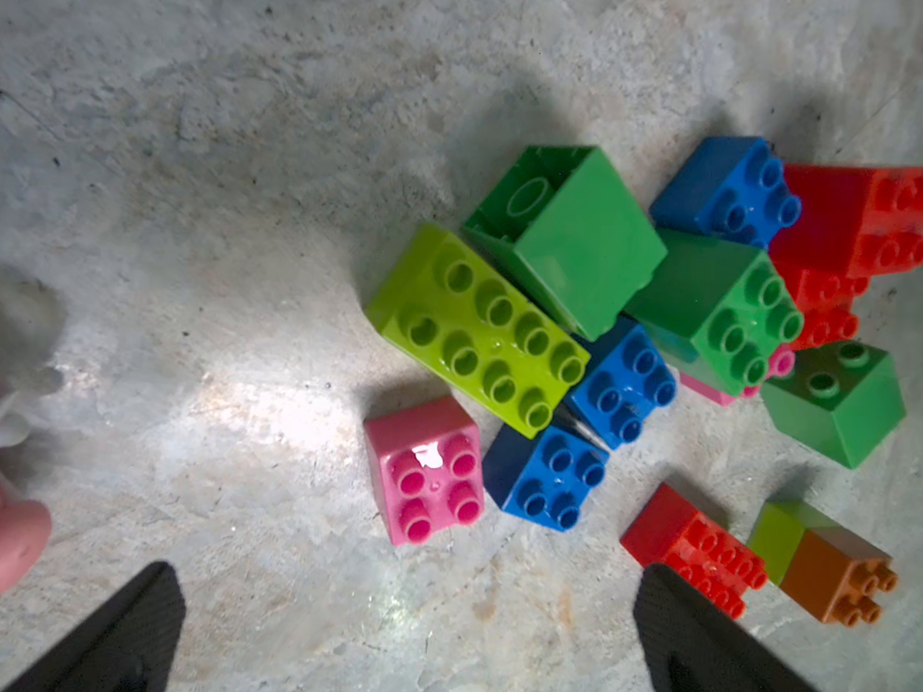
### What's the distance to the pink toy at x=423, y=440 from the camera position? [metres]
The pink toy at x=423, y=440 sits about 0.138 m away.

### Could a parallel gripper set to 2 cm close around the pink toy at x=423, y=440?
nope

